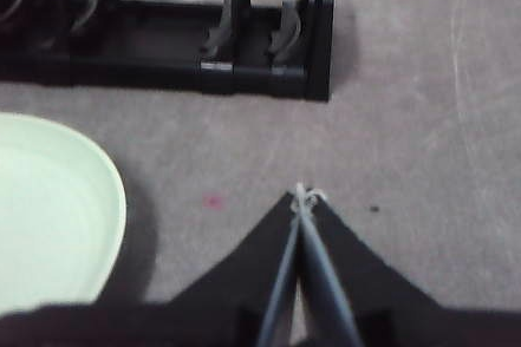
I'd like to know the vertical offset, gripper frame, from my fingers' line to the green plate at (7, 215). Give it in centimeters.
Down by 8.4 cm
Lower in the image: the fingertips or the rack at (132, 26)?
The fingertips
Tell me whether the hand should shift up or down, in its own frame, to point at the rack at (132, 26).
Down
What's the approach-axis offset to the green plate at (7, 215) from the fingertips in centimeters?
12.4 cm
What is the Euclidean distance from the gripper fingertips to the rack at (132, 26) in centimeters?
37.0 cm
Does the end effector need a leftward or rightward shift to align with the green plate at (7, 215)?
Left
